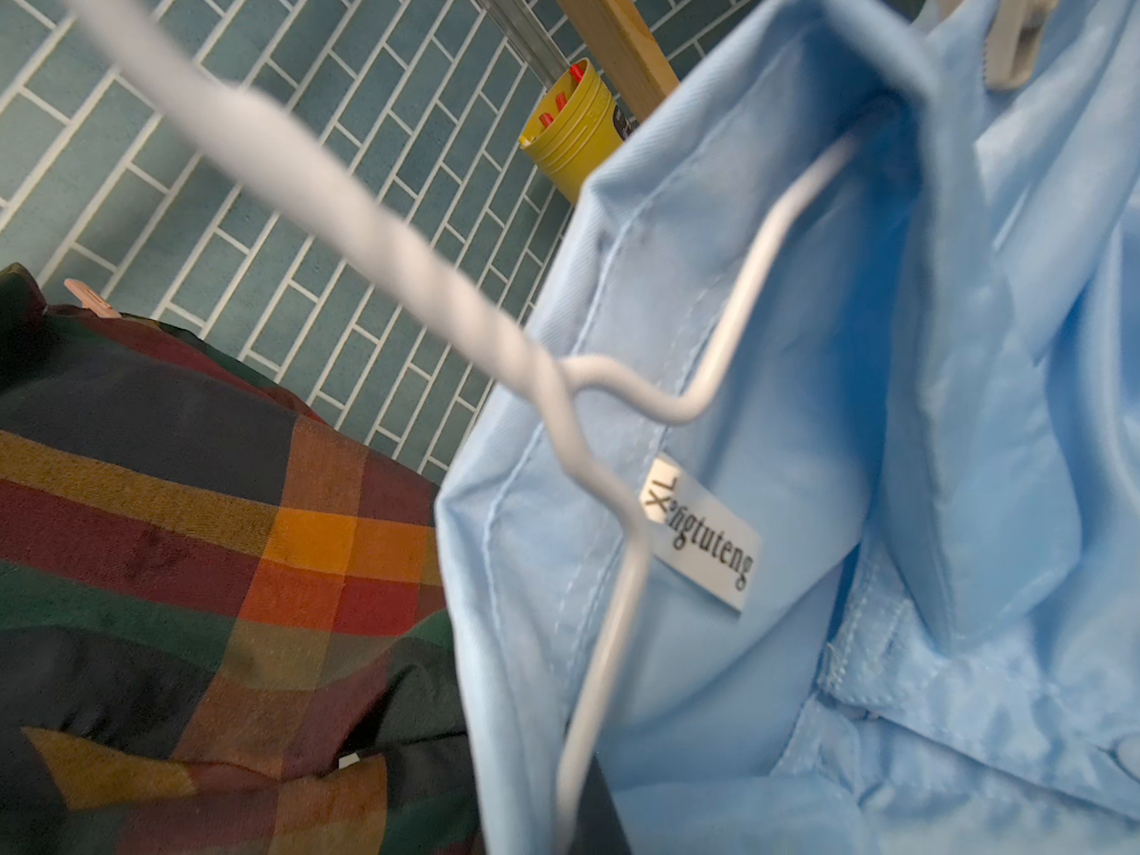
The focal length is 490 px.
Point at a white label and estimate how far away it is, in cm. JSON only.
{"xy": [706, 542], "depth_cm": 9.2}
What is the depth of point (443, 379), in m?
0.689
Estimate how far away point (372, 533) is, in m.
0.299
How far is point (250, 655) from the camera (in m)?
0.244
